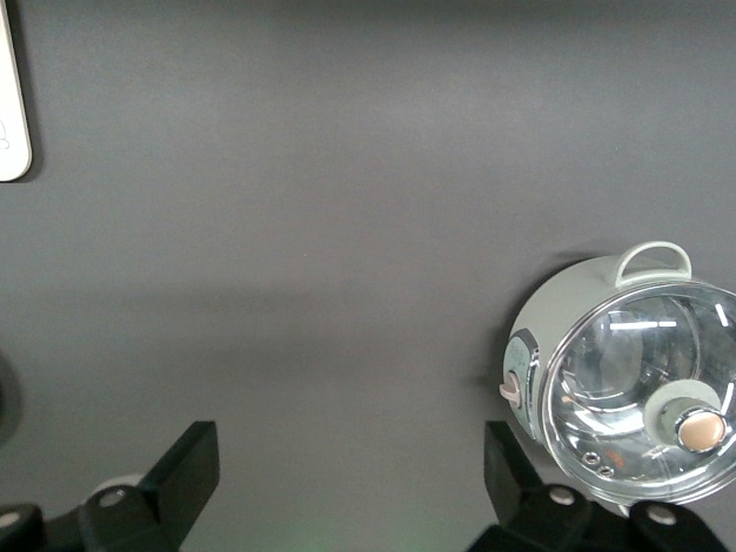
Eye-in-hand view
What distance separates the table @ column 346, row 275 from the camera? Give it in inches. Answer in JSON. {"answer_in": 21.9}
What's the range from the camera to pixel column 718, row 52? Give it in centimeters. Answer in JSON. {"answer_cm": 49.2}
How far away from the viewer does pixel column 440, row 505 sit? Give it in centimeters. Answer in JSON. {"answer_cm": 63.1}
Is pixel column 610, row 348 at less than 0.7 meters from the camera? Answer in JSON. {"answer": true}
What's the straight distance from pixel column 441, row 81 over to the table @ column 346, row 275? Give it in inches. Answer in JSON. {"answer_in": 9.7}
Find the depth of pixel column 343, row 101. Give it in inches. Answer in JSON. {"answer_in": 20.1}
